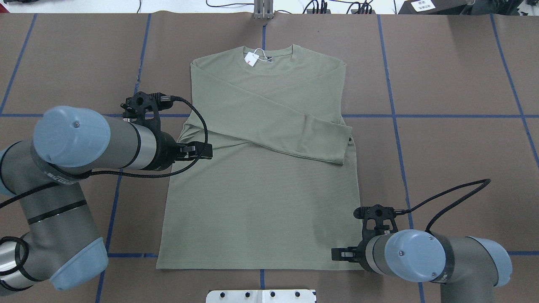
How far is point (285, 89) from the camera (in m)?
0.928
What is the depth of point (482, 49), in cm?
98.8
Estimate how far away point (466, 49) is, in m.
0.990
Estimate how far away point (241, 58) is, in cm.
96.5
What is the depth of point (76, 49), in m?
0.976
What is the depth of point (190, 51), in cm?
97.8
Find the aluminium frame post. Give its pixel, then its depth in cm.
(263, 9), 99.1 cm
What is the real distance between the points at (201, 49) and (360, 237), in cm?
76.1
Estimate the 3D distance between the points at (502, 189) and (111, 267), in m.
1.069
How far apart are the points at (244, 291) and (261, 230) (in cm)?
14.9
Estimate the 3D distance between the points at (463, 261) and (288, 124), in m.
0.552
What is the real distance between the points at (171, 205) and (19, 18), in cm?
88.6
